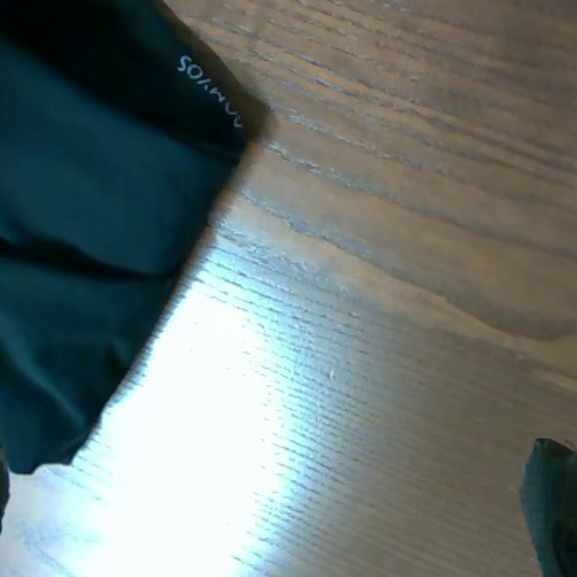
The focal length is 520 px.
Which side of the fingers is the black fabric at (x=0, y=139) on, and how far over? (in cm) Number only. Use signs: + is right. -12.5
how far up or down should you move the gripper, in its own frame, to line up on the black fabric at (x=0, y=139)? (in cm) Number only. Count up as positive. 3.3
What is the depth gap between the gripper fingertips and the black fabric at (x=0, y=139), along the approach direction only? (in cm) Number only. 17.9
